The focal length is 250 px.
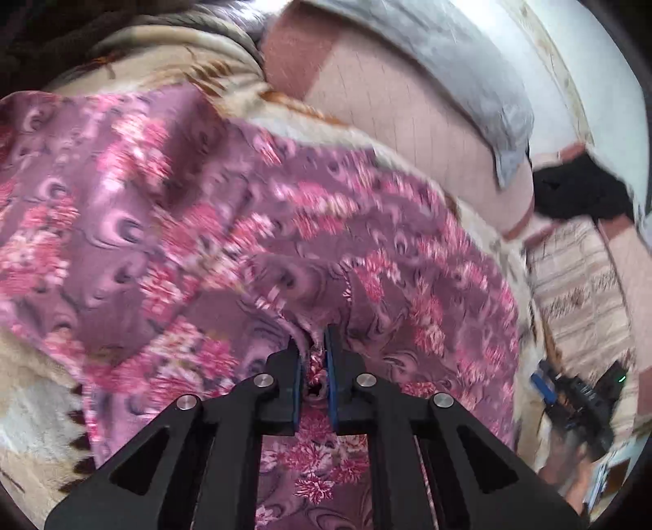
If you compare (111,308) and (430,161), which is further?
(430,161)

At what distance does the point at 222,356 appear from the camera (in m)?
0.11

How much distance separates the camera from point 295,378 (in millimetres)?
83

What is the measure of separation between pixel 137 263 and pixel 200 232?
4.1 cm

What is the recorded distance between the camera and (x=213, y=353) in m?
0.10

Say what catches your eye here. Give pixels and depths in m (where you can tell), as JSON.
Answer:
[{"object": "black garment", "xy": [578, 191]}, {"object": "pink pillow", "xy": [399, 122], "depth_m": 0.339}, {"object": "grey cloth", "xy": [460, 61]}, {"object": "cream leaf-print blanket", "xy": [36, 412]}]

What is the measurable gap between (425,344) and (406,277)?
62 mm

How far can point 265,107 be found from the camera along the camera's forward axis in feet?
0.77

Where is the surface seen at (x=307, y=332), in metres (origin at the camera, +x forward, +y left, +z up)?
(0.117, 0.003, -0.032)

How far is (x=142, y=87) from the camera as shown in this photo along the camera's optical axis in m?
0.14

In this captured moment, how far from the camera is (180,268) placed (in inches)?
4.35

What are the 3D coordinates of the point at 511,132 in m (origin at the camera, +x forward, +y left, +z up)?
(0.281, -0.334, 0.226)

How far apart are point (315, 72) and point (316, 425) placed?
15.76 inches

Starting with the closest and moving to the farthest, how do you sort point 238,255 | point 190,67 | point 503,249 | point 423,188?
point 238,255, point 190,67, point 423,188, point 503,249

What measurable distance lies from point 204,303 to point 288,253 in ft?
0.21

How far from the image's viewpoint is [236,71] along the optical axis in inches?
9.18

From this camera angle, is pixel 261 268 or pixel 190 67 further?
pixel 190 67

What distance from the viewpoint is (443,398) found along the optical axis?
64 millimetres
